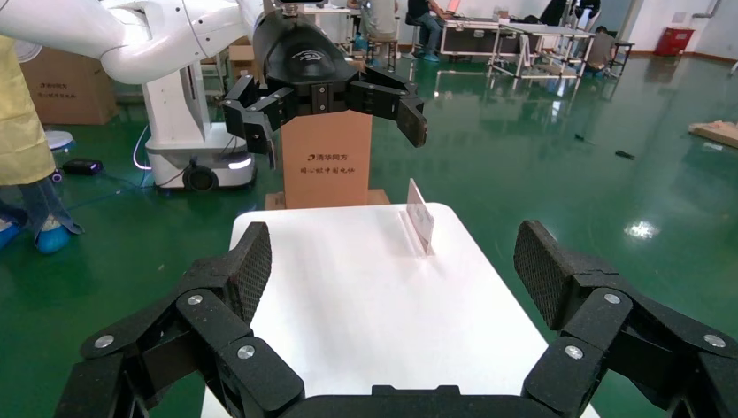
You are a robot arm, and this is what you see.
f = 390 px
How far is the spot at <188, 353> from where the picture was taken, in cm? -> about 10 cm
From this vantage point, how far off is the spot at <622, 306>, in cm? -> about 10 cm
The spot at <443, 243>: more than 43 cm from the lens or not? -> yes
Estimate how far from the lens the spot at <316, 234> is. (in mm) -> about 927 mm
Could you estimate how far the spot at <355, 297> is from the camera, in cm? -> about 75 cm
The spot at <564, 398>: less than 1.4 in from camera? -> no
